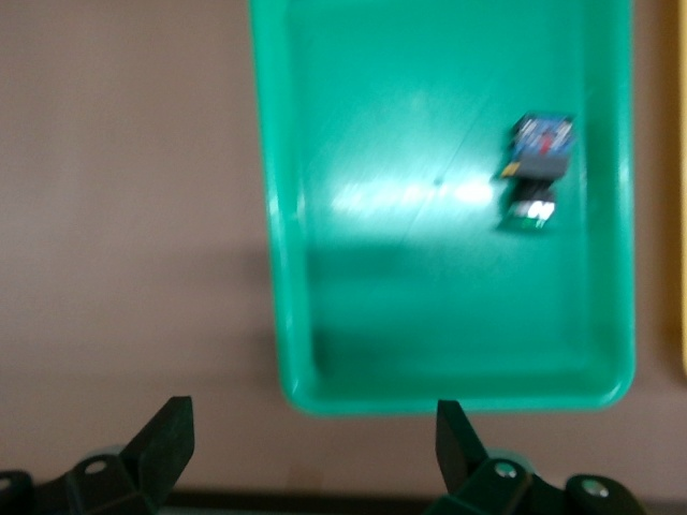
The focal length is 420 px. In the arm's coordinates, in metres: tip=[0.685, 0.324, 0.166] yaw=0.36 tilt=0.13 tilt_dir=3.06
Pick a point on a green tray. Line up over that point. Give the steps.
Green tray: at (413, 300)
Where the gripper would land: (355, 322)
Offset right in the image ~ 0.045 m
Offset up in the image ~ 0.017 m
Image right, in the arm's axes = (cos(yaw), sin(yaw)) = (cos(0.36), sin(0.36)) = (0.936, 0.352)
Image up, in the arm's axes = (-sin(yaw), cos(yaw)) = (-0.352, 0.936)
Move = offset right * image right + offset up * image up = 0.045 * (0.936, 0.352) + 0.017 * (-0.352, 0.936) = (0.036, 0.032) m
Target = tip + move = (0.685, 0.324) + (0.036, 0.032) = (0.721, 0.356) m
Distance to move = sqrt(0.036**2 + 0.032**2) = 0.048 m
Already lined up (within 0.02 m)? 0.048 >= 0.02, so no
